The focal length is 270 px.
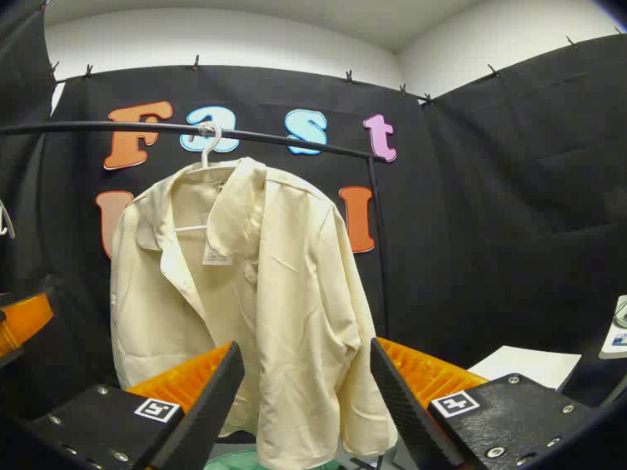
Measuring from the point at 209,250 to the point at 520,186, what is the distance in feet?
4.601

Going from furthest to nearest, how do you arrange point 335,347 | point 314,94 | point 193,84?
point 314,94 → point 193,84 → point 335,347

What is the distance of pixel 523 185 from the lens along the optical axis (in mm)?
1012

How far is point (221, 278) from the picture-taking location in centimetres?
42.5

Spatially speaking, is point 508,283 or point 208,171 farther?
point 508,283

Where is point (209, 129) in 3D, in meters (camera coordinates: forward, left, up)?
(0.407, 0.182, 0.209)

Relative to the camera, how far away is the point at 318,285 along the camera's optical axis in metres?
0.342

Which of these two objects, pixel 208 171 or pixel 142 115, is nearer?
pixel 208 171

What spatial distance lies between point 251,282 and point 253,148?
83.2 cm

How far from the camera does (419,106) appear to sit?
1.468m

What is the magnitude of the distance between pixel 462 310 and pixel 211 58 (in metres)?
2.341

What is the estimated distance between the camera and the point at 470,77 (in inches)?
50.29

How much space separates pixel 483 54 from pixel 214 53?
182.9 centimetres

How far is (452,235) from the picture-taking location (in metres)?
1.431

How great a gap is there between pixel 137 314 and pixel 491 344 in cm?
161.7

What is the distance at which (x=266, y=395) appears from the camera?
0.328m

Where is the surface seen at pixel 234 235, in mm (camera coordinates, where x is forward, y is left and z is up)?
(364, 111, -2)

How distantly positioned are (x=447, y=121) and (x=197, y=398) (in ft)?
5.932

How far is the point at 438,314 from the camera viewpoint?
139.3 centimetres

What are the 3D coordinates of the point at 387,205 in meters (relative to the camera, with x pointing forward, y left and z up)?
(1.286, -0.372, 0.166)

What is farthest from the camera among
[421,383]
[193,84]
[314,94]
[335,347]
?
[314,94]

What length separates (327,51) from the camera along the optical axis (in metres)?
1.604
